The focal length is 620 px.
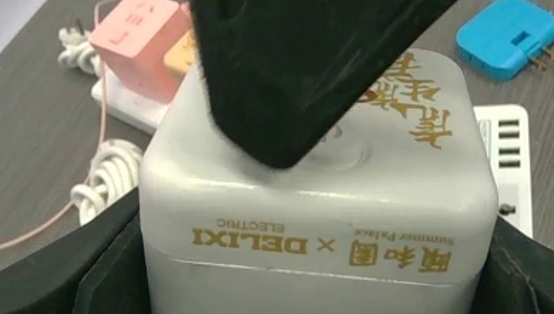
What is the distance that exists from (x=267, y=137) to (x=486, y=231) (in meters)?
0.036

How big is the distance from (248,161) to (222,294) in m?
0.023

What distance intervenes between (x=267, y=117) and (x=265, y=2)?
1.5cm

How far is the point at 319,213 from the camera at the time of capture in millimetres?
89

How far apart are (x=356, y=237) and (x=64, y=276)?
0.136ft

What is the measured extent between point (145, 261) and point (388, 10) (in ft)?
0.207

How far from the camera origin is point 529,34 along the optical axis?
0.437m

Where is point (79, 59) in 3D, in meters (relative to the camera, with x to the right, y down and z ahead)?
(-0.185, -0.093, 0.593)

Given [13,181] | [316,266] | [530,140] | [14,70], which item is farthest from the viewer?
[14,70]

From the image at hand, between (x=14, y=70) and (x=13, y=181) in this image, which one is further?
(x=14, y=70)

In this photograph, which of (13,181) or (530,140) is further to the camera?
(13,181)

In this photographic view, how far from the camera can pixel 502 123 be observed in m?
0.387

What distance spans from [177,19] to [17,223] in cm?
22.0

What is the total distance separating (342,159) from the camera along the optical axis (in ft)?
0.310

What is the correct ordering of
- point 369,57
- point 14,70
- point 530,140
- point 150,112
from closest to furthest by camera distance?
point 369,57, point 530,140, point 150,112, point 14,70

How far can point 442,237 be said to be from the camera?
0.089 metres

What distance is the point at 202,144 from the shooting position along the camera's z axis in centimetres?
9.6

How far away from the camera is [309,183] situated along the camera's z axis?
91mm

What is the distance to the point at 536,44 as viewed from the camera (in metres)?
0.431

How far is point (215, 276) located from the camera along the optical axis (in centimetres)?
9.8

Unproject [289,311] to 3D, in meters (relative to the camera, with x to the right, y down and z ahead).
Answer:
(0.002, 0.025, 0.101)

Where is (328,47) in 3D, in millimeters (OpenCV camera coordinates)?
(6, -13, 73)
